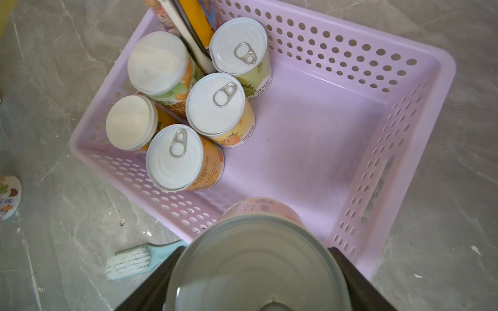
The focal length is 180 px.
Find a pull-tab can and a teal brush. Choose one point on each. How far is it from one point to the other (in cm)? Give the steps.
Pull-tab can: pixel (222, 118), depth ≈ 20.6 cm
Teal brush: pixel (135, 260), depth ≈ 24.8 cm
Offset in the image plane ≈ 22.3 cm
Depth offset = 24.8 − 20.6 = 4.2 cm
Distance = √(offset in the image plane² + depth offset²) = √(22.3² + 4.2²) = 22.7 cm
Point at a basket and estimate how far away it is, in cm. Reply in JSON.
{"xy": [348, 108], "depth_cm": 24.1}
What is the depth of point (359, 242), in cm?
15.4
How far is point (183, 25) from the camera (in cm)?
19.7
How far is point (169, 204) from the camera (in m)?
0.203
